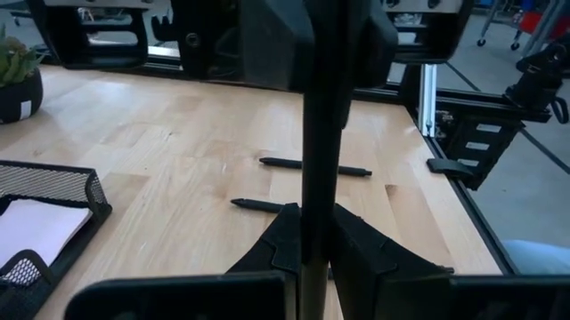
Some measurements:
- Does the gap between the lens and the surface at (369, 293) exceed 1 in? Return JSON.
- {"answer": true}
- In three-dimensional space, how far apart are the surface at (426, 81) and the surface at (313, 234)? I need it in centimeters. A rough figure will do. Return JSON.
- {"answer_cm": 49}
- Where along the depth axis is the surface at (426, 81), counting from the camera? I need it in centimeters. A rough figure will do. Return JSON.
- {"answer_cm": 49}
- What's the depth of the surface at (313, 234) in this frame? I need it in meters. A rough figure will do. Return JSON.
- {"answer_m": 0.09}
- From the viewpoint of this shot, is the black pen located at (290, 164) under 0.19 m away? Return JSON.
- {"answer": false}
